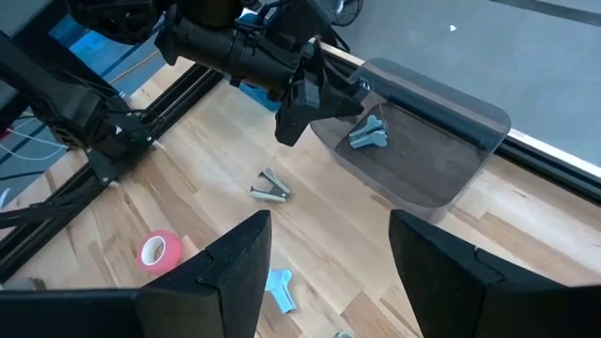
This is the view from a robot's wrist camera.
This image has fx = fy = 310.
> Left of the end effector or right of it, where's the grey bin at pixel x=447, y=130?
right
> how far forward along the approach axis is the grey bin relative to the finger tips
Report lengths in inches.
12.2 inches
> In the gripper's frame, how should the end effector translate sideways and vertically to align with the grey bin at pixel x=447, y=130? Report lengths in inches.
7.1 inches to the right, 1.5 inches down
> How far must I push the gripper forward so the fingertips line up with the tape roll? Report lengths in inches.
11.6 inches
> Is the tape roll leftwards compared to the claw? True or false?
true
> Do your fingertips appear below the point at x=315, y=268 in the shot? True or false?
false
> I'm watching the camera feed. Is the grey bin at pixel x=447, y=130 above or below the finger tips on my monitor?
above
